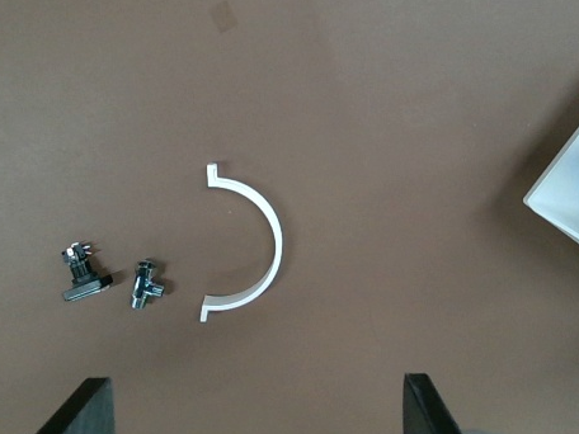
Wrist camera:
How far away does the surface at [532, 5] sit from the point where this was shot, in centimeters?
roughly 53.5 cm
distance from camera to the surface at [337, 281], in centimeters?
roughly 61.0 cm
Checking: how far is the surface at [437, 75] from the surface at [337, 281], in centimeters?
roughly 27.0 cm
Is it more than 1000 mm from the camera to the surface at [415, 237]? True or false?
false
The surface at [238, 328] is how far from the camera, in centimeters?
roughly 62.4 cm
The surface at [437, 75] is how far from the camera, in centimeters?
roughly 55.3 cm
